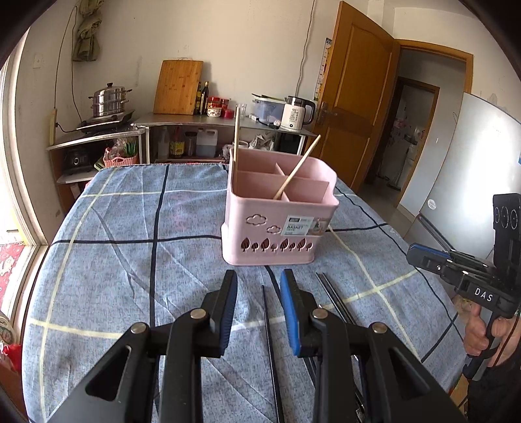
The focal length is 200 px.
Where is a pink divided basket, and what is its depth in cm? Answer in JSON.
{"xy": [263, 229], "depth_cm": 25.6}
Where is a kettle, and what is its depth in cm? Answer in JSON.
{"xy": [293, 113], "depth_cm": 113.1}
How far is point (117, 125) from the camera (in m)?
0.834
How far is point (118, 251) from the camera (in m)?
0.246
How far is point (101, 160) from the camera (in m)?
0.950
